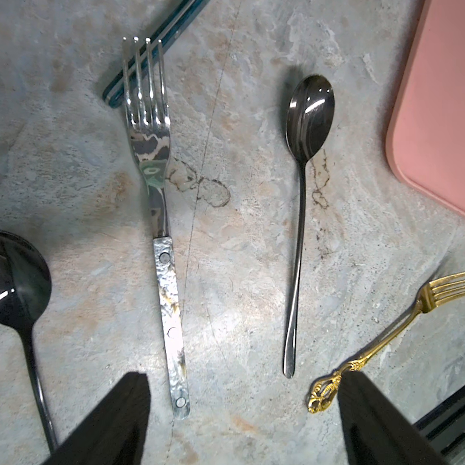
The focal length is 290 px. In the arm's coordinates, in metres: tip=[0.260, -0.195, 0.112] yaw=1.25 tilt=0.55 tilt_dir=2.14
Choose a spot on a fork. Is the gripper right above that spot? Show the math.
Fork: pixel (168, 309)
Going straight down, the gripper lands at: (189, 293)
Error right in the image ≈ -0.015 m
Error up in the image ≈ -0.005 m
Image right, in the arm's axes = (cos(yaw), sin(yaw)) = (cos(1.25), sin(1.25)) = (0.315, 0.949)
Image up, in the arm's axes = (-sin(yaw), cos(yaw)) = (-0.949, 0.315)
Move = error right · image right + error up · image up = -0.015 · (0.315, 0.949) + (-0.005) · (-0.949, 0.315) = (0.000, -0.016) m
Target = tip + move = (0.260, -0.195) + (0.000, -0.016) = (0.260, -0.211) m
Distance to move = √(0.000² + (-0.016)²) = 0.016 m
Lined up (within 0.02 m)? 0.016 < 0.02, so yes
